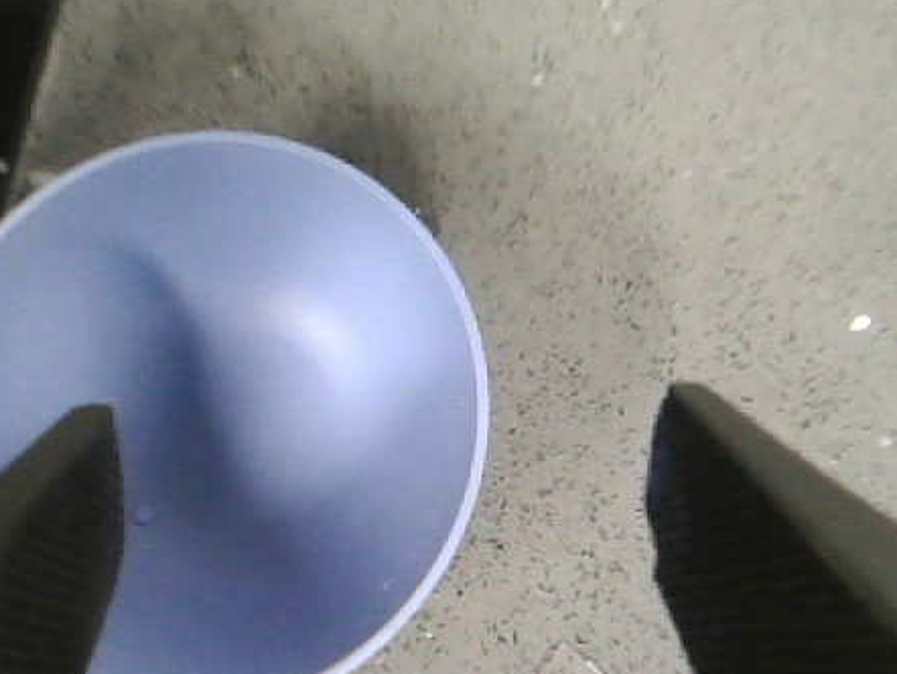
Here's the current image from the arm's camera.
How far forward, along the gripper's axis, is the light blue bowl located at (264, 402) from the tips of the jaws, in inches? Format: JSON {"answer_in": 7.0}
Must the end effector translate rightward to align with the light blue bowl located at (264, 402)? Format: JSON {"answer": false}
